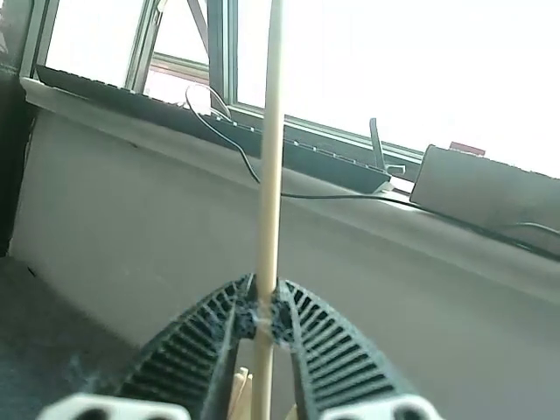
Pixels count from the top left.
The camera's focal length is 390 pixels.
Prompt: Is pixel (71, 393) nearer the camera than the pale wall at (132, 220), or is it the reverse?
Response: pixel (71, 393)

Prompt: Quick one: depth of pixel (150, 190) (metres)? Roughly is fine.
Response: 0.48 m

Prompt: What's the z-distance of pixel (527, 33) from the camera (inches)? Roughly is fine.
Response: 23 in

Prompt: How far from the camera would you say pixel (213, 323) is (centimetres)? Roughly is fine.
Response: 10 cm

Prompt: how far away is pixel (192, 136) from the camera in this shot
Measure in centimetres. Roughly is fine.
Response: 40 cm

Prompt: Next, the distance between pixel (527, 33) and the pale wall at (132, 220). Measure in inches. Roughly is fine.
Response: 24 in

